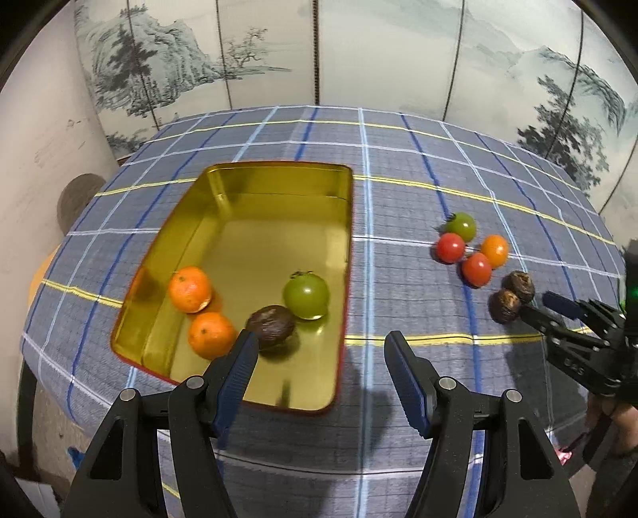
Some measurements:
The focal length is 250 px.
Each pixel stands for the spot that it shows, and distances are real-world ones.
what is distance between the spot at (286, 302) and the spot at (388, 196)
They're about 197 mm apart.
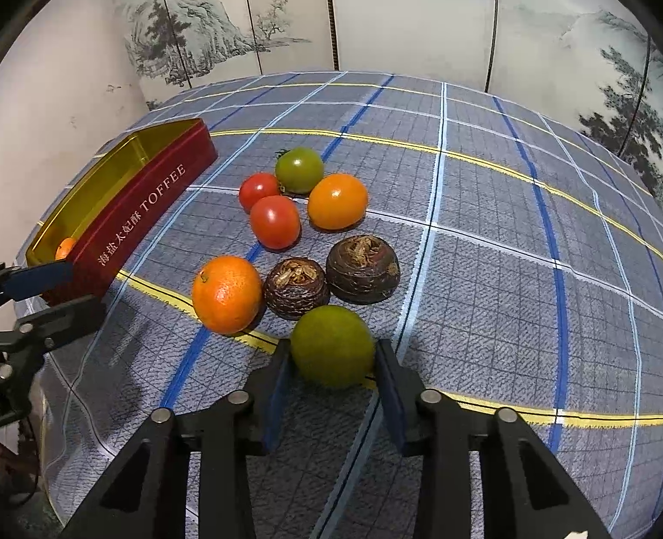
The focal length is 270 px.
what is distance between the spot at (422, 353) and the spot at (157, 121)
They're about 657 mm apart.
